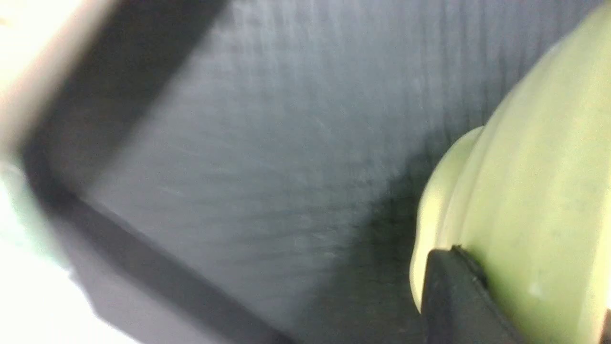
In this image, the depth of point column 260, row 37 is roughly 21 cm.
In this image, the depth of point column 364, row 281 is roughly 24 cm.
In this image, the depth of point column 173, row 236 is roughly 22 cm.
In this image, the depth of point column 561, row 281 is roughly 8 cm.
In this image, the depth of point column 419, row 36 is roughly 23 cm.
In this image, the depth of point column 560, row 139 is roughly 9 cm.
